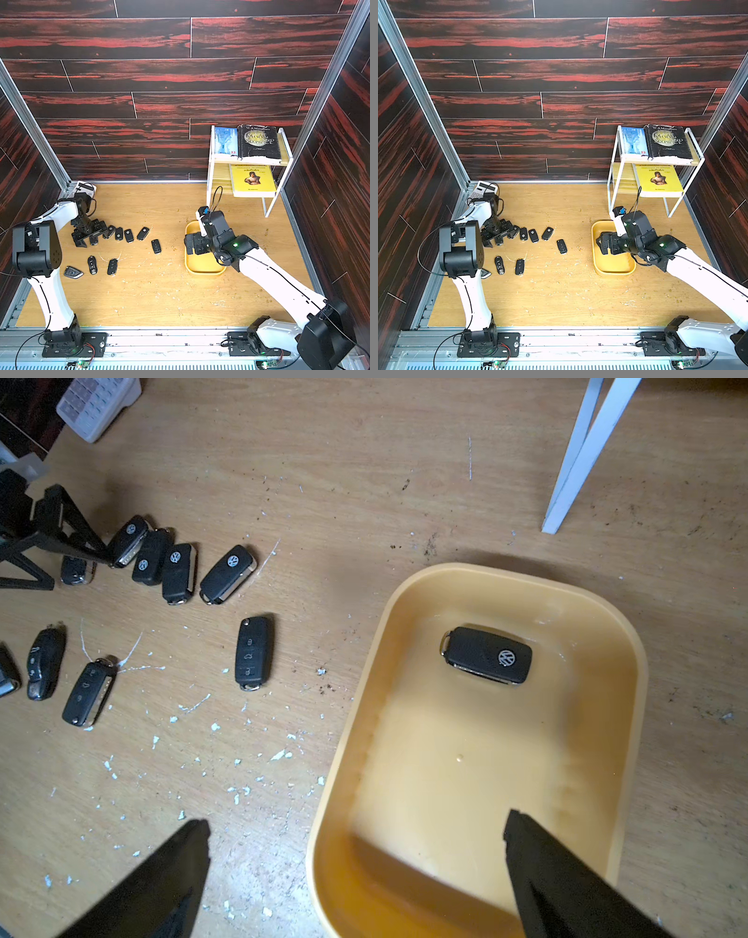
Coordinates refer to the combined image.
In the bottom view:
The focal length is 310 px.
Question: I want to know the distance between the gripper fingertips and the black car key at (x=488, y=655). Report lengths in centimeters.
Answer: The straight-line distance between the gripper tips and the black car key at (x=488, y=655) is 20.0 centimeters.

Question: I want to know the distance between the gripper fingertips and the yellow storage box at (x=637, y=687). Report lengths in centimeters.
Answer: The straight-line distance between the gripper tips and the yellow storage box at (x=637, y=687) is 20.2 centimeters.

